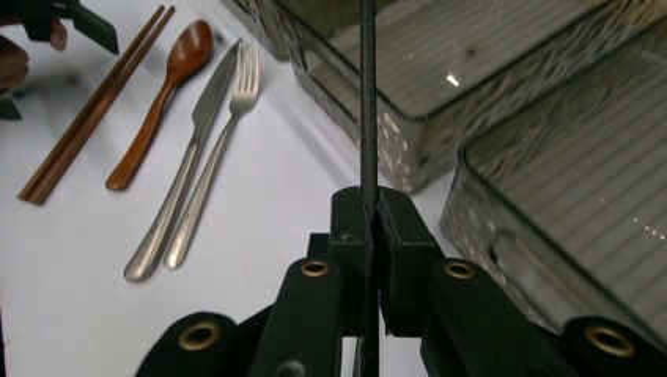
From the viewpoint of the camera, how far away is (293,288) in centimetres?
6.5

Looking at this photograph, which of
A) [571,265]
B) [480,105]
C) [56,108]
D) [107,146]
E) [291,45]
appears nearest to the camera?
[571,265]

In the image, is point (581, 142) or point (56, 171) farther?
point (56, 171)

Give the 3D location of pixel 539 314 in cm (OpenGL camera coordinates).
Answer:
(9.5, -5.8, -15.6)

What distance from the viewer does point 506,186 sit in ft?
0.706

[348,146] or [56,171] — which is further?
[56,171]

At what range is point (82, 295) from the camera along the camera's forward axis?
0.223 meters

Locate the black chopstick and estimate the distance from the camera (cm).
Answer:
(367, 94), 10.4 cm

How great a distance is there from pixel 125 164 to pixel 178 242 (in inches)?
3.55

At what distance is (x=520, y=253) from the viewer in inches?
5.57

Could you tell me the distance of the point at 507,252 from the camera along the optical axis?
0.150 m

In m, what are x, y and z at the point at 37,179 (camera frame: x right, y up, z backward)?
(-0.237, 0.008, -0.272)

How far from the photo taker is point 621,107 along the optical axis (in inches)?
9.13

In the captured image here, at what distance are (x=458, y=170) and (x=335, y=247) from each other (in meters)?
0.094

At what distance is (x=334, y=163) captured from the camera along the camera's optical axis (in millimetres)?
245

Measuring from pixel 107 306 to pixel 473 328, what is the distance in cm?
23.8

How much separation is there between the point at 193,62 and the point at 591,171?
32.3cm

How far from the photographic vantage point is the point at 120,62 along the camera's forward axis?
13.31 inches
